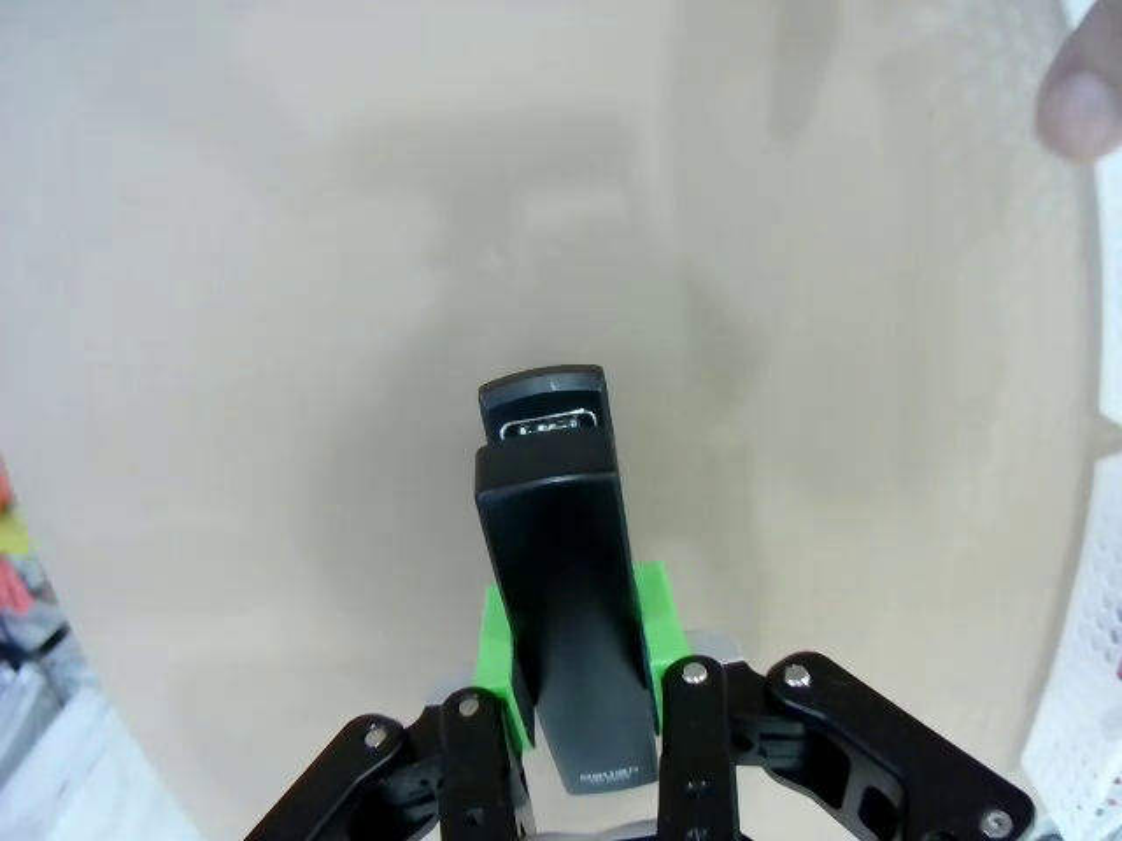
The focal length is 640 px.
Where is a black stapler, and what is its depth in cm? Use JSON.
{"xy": [556, 528], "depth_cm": 11.7}
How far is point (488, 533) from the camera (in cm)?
11.8
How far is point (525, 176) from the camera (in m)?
0.146
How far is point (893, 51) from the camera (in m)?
0.153
